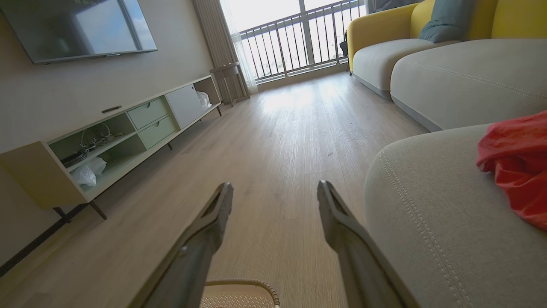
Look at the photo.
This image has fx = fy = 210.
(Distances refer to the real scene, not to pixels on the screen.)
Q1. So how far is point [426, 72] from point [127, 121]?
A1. 1.7 m

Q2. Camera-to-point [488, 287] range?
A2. 0.2 m

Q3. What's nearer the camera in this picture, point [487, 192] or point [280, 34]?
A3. point [487, 192]

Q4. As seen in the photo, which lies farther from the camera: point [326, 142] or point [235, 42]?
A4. point [235, 42]

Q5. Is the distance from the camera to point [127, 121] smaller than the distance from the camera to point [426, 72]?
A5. nope

